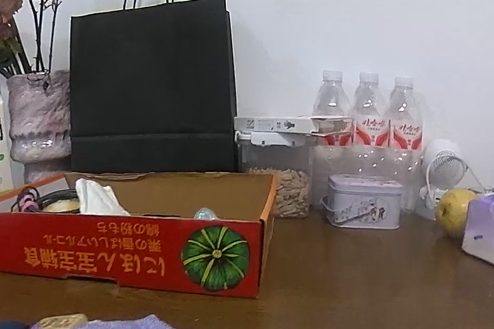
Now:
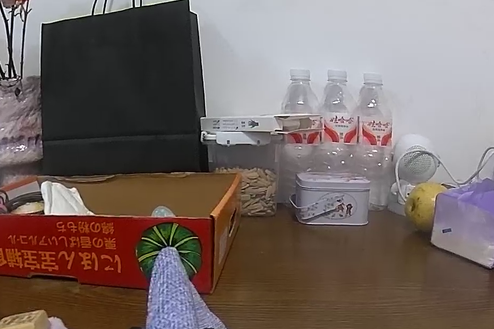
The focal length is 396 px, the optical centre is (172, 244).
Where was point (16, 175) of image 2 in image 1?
[42, 172]
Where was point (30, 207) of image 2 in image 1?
[61, 205]
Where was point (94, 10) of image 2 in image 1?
[126, 5]
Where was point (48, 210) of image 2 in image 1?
[84, 209]
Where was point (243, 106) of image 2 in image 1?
[273, 106]
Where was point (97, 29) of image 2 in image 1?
[129, 24]
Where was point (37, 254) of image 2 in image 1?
[74, 255]
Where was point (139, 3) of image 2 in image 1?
out of view
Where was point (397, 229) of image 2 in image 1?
[425, 233]
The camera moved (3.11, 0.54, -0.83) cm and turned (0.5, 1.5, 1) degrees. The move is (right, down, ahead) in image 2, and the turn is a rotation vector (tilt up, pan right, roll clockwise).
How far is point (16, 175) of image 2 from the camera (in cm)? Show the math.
Same point in image 1: (42, 172)
Lens distortion: too large to triangulate
Depth ≈ 62.7 cm
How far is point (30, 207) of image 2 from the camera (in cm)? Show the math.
Same point in image 1: (61, 205)
Lens distortion: too large to triangulate
Depth ≈ 46.7 cm
